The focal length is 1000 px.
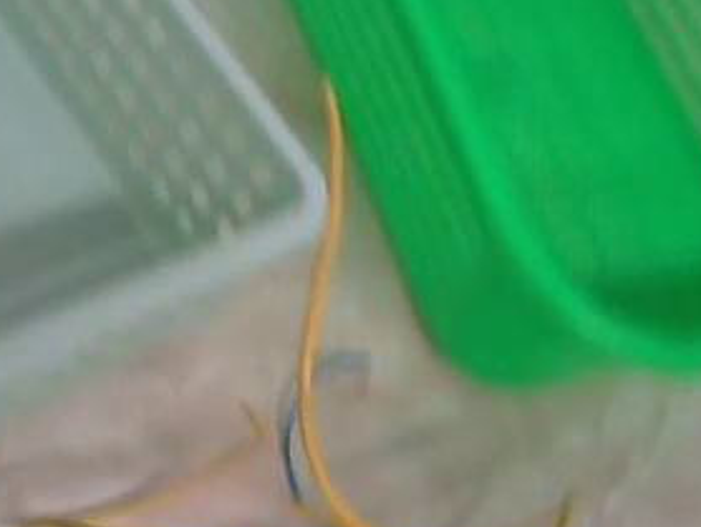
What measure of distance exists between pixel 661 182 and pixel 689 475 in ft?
0.51

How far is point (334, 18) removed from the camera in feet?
1.37

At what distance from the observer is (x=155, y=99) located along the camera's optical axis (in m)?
0.34

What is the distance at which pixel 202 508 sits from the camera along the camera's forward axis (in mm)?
316

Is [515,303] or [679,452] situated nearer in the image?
[515,303]

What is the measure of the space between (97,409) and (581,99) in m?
0.30

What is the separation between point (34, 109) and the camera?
1.208 ft

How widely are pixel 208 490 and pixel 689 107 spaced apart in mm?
338

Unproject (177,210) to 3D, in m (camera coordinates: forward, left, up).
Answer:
(0.345, 0.060, 0.017)

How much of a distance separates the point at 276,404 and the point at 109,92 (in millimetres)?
122

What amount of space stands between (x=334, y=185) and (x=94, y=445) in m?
0.16

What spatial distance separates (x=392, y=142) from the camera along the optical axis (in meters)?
0.39

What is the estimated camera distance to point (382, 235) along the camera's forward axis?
0.41m

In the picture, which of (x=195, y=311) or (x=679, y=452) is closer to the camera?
(x=195, y=311)

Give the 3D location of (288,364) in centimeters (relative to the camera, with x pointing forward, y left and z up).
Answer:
(36.1, 2.3, -3.7)

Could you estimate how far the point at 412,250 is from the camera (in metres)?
0.39

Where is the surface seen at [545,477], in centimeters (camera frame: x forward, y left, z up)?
(38.5, -7.7, -8.4)

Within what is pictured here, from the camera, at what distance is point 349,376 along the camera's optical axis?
1.213ft

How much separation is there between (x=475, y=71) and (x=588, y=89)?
0.221 feet

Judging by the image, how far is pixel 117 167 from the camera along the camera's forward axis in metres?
0.36
